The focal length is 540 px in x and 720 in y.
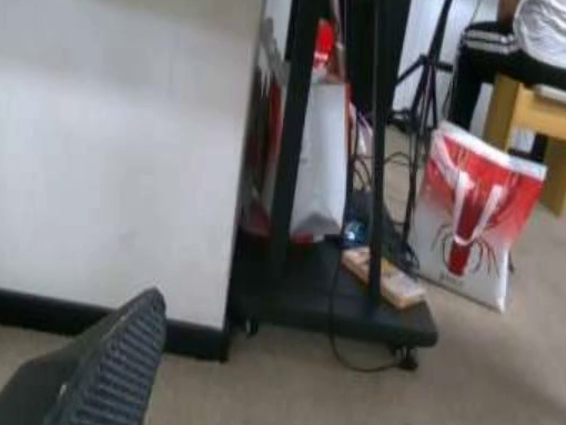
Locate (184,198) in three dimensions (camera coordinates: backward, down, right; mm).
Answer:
(-883, -16, -152)

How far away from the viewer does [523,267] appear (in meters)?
1.631

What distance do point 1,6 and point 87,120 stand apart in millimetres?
158

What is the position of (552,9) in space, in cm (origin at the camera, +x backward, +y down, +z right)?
(-195.5, -57.8, 102.3)

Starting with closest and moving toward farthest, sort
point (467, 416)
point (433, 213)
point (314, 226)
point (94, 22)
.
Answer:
point (94, 22), point (467, 416), point (314, 226), point (433, 213)

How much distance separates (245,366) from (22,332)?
0.368m

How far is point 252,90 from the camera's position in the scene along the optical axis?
0.896m

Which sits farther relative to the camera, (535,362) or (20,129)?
(535,362)

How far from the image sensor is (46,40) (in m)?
0.817

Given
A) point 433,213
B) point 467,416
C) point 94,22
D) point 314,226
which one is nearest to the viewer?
point 94,22

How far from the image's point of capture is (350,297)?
106.8cm

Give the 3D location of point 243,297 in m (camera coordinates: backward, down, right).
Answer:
(-0.998, 0.119, -0.067)

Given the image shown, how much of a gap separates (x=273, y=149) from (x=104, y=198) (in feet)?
1.221

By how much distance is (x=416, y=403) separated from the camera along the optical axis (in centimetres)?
96.3

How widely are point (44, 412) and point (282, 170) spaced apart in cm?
91.9

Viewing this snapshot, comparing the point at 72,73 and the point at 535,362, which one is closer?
the point at 72,73

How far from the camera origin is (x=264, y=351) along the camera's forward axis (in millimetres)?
1007

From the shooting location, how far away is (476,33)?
7.545 feet

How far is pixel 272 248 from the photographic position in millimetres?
1031

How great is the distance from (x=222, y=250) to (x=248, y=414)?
205 mm

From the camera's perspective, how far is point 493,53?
2197mm

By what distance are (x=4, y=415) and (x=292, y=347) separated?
972mm

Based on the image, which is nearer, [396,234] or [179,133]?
[179,133]
